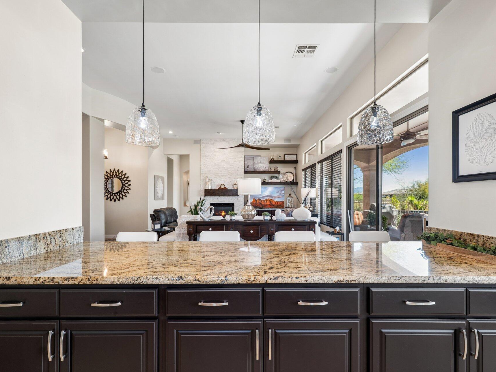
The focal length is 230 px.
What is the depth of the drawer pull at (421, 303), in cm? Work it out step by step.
Opposite edges: (404, 303), (435, 303)
Physical span ≈ 17.4 cm
Span in pixels = 435 − 404 = 31 px
Distance from the camera = focal length × physical span / span in pixels = 230 × 17.4 / 31 = 129.1 cm
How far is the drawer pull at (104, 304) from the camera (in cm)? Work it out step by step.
Opposite edges: (90, 304), (122, 303)
Physical span ≈ 17.6 cm
Span in pixels = √((122 − 90)² + (304 − 303)²) = 32 px
Distance from the camera = focal length × physical span / span in pixels = 230 × 17.6 / 32 = 126.5 cm
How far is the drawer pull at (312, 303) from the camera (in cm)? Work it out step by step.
Opposite edges: (297, 303), (328, 303)
Physical span ≈ 17.1 cm
Span in pixels = 328 − 297 = 31 px
Distance from the camera = focal length × physical span / span in pixels = 230 × 17.1 / 31 = 126.9 cm
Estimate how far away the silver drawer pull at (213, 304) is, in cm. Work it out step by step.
Opposite edges: (198, 303), (228, 303)
Physical span ≈ 17.2 cm
Span in pixels = 228 − 198 = 30 px
Distance from the camera = focal length × physical span / span in pixels = 230 × 17.2 / 30 = 131.9 cm
